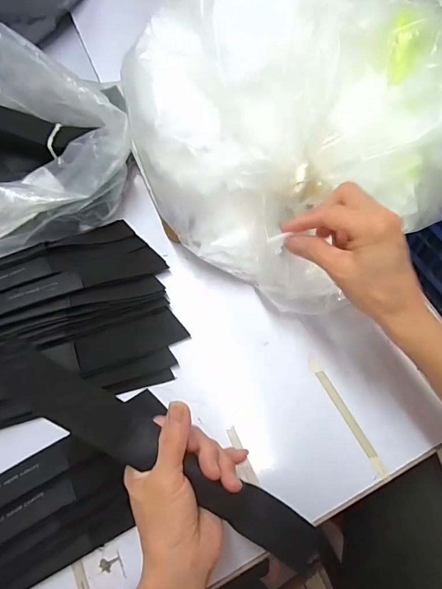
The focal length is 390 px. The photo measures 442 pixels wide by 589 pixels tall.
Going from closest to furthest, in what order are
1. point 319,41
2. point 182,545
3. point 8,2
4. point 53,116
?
1. point 182,545
2. point 319,41
3. point 53,116
4. point 8,2

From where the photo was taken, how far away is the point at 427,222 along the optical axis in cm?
46.1

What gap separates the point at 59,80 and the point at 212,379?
0.407m

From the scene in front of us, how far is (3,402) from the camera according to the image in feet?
1.393

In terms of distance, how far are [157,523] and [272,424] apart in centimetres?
17.6

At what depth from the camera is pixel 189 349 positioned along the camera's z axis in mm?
451

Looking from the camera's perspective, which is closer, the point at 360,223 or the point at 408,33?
the point at 360,223

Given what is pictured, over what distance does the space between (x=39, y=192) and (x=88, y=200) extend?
56mm

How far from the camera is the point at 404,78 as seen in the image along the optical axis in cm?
37.7

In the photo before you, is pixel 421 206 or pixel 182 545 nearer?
pixel 182 545

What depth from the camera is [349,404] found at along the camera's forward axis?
40.9cm

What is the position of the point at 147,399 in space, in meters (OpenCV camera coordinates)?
(-0.074, 0.110, 0.408)

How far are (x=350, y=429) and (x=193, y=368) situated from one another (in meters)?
0.184

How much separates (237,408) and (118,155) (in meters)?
0.337

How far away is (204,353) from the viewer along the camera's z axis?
17.72 inches

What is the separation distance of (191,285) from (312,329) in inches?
6.26

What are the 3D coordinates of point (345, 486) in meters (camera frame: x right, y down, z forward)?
(0.125, 0.192, 0.374)

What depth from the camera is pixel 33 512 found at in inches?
14.55

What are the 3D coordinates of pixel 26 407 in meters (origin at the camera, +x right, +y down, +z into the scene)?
(-0.204, 0.120, 0.428)

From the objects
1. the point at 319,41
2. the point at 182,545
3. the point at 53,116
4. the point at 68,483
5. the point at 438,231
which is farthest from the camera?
the point at 438,231

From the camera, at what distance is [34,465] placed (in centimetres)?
39.6

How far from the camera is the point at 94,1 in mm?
746

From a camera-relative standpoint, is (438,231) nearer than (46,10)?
No
